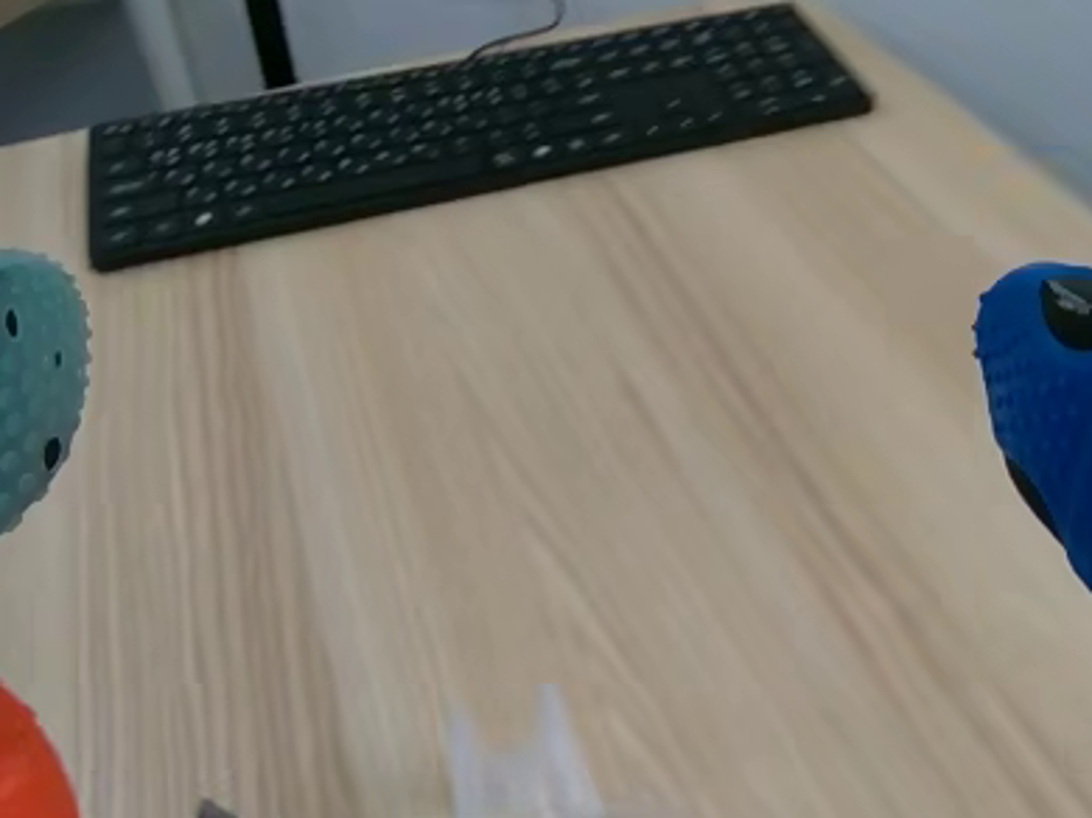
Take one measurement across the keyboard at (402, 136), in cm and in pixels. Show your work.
Physical size ≈ 40.5 cm
Edge pixels: (90, 201), (828, 48)
Size in pixels = sqrt((828 - 90)^2 + (201 - 48)^2) = 754 px
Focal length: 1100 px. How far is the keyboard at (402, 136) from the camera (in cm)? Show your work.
Distance = focal length * physical size / size in pixels = 1100 * 40.5 / 754 = 59.1 cm
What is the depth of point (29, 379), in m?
0.10
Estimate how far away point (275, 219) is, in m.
0.53
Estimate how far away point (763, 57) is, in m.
0.63
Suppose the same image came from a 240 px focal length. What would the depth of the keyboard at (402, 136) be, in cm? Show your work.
Distance = focal length * physical size / size in pixels = 240 * 40.5 / 754 = 12.9 cm
